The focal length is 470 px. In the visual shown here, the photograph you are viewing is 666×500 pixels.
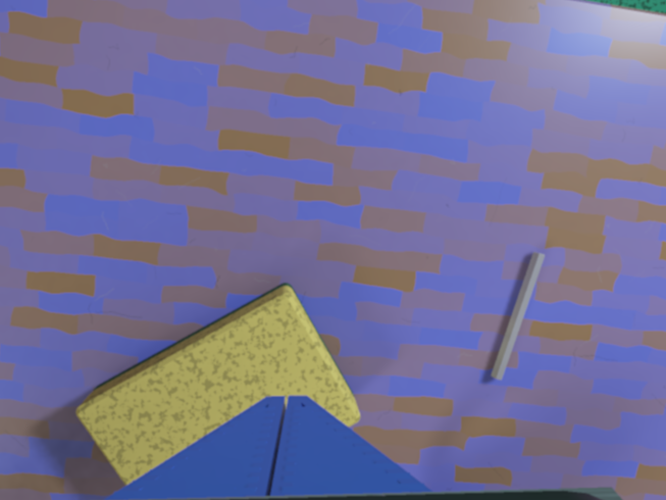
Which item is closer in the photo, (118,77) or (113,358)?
(118,77)

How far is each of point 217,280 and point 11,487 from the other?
0.504 ft

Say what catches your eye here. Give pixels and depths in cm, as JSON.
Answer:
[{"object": "sponge", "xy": [214, 383], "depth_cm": 21.6}]

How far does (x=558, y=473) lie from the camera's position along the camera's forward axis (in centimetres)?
27.3

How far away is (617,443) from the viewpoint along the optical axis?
274 millimetres

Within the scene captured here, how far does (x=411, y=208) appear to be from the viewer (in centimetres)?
23.9

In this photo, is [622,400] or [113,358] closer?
[113,358]

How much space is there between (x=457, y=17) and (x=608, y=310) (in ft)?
0.572

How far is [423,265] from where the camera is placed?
244 mm

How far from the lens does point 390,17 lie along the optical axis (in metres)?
0.223

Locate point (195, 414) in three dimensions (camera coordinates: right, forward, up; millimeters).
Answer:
(-65, 217, -77)

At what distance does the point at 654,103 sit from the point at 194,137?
234 millimetres

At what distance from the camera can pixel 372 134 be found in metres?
0.231

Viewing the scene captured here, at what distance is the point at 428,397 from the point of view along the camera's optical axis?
0.256 meters

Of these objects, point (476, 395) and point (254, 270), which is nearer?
point (254, 270)

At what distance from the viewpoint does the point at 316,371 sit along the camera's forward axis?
8.68 inches

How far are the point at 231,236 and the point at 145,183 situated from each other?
0.158 ft

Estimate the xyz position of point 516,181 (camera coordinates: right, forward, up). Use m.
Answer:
(0.094, 0.243, 0.035)
